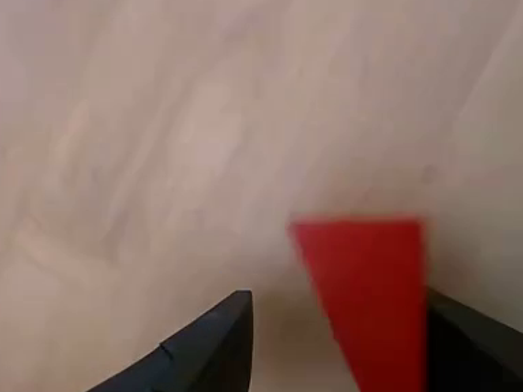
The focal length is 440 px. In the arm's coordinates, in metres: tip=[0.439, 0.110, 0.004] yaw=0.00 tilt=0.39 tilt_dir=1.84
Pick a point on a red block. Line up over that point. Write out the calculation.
Red block: pixel (361, 255)
Going straight down, the gripper lands at: (329, 316)
Error right in the image ~ 0.007 m
Error up in the image ~ 0.015 m
Image right, in the arm's axes = (cos(yaw), sin(yaw)) = (cos(0.00), sin(0.00)) = (1.000, 0.000)
Image up, in the arm's axes = (-sin(yaw), cos(yaw)) = (0.000, 1.000)
Move = error right * image right + error up * image up = 0.007 * (1.000, 0.000) + 0.015 * (0.000, 1.000) = (0.007, 0.015) m
Target = tip + move = (0.439, 0.110) + (0.007, 0.015) = (0.446, 0.125) m
Distance to move = sqrt(0.007**2 + 0.015**2) = 0.017 m
Lined up before moving (within 0.02 m)? 0.017 < 0.02, so yes
